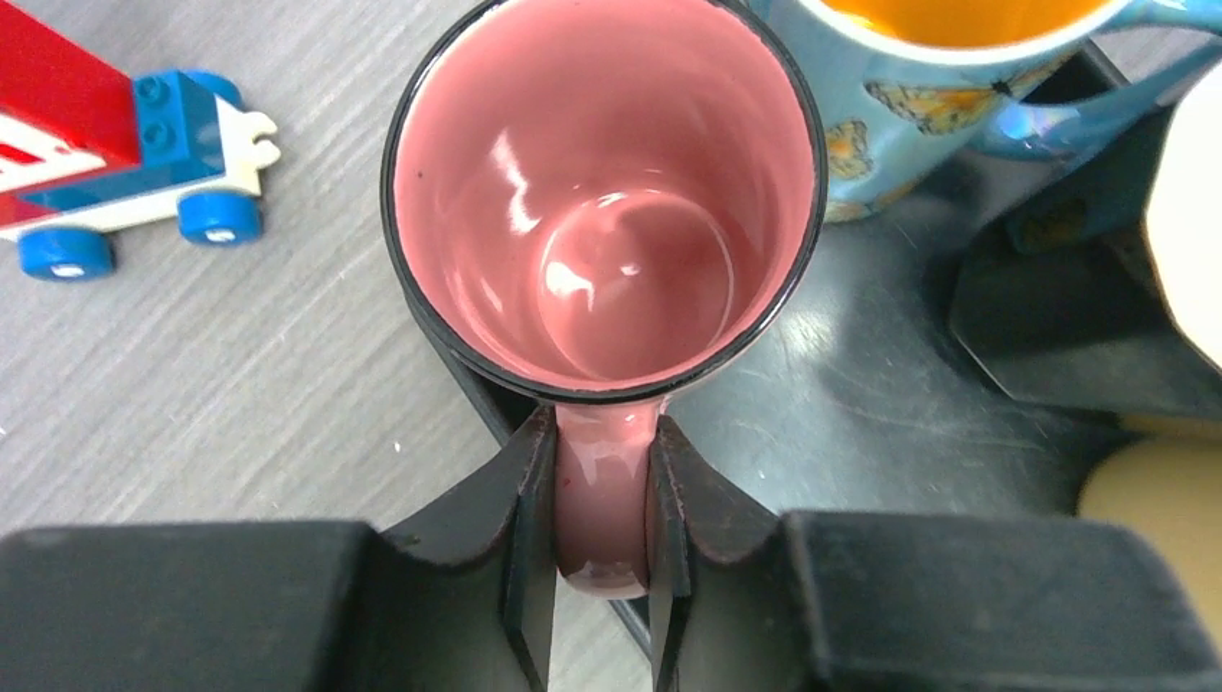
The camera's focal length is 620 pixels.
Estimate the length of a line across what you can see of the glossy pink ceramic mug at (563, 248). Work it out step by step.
Actual span ≈ 6.9 cm
Endpoints: (385, 160), (752, 342)
Span in the image = sqrt((752 - 385)^2 + (342 - 160)^2) = 410 px
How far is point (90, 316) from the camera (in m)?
0.25
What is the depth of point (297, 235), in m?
0.25
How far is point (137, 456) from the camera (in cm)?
24.5
